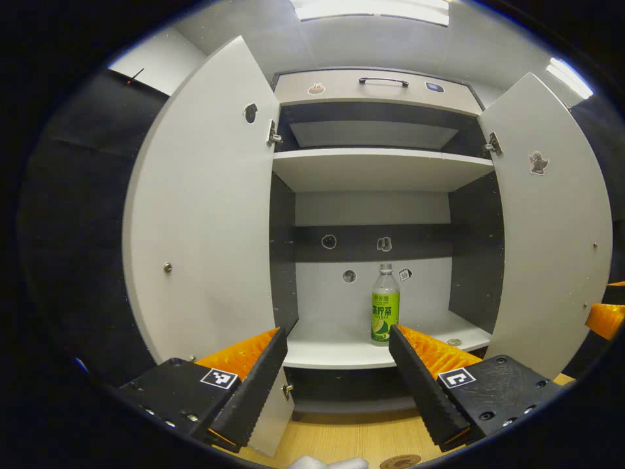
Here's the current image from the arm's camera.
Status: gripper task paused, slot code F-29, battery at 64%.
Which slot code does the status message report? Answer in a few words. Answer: F-29
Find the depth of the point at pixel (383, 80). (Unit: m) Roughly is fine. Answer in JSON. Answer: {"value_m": 0.33}
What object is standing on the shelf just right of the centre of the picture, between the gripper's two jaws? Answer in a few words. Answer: A bottle with a green label
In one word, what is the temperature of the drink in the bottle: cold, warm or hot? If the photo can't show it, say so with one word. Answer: Unknown
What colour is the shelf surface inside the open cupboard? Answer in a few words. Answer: White
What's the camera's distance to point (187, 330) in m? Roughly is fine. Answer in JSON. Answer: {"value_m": 0.13}
